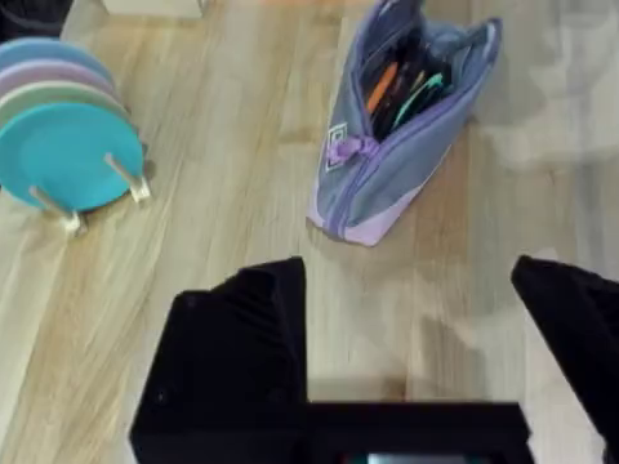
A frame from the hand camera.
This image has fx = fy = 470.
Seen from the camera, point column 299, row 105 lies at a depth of 476mm.
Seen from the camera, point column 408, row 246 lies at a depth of 415mm.
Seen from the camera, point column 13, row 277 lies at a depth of 428mm.
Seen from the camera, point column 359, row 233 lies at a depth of 400mm.
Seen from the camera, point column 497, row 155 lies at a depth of 442mm.
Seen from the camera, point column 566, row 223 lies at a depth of 414mm.
